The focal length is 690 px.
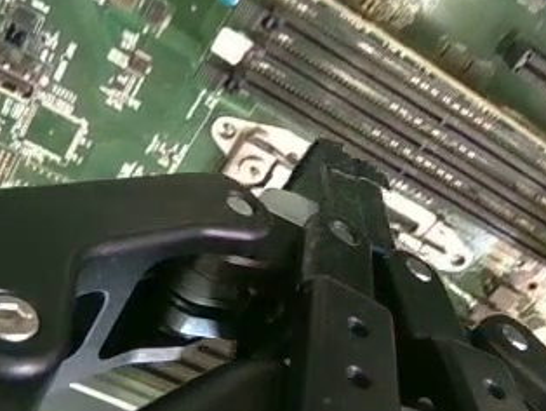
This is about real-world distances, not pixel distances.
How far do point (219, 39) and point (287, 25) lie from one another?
0.073ft

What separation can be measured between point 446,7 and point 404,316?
119 mm

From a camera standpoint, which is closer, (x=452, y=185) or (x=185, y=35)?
(x=185, y=35)

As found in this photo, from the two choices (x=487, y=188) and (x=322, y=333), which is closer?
(x=322, y=333)

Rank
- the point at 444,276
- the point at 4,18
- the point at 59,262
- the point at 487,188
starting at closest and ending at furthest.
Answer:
the point at 59,262 < the point at 4,18 < the point at 487,188 < the point at 444,276

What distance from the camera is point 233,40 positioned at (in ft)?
0.60

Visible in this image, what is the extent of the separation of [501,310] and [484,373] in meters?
0.17

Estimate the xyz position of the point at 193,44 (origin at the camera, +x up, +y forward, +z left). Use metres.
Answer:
(0.046, 0.202, 0.023)

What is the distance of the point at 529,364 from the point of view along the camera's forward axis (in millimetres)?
109

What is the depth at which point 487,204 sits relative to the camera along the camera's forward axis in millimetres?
230

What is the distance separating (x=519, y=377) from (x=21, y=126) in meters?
0.17

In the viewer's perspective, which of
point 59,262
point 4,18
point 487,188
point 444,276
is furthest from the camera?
point 444,276

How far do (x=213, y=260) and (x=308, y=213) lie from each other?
31 millimetres

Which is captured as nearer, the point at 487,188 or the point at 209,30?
the point at 209,30

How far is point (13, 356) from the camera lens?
0.07 m

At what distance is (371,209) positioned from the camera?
0.14m

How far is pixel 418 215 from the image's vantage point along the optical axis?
0.760 feet

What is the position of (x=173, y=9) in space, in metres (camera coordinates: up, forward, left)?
(0.055, 0.197, 0.028)

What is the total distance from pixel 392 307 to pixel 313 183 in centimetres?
3.9

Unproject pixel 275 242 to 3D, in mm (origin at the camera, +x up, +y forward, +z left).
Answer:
(-6, 115, -1)

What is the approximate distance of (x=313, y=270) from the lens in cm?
10.5

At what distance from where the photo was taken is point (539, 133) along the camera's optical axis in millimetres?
216

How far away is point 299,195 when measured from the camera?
0.447 feet
